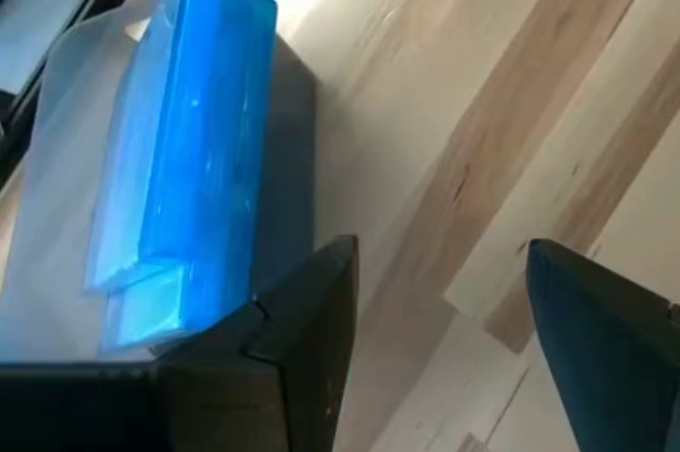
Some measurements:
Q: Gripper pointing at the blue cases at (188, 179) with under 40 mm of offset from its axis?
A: nope
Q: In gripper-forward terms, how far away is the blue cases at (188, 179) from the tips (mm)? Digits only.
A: 76
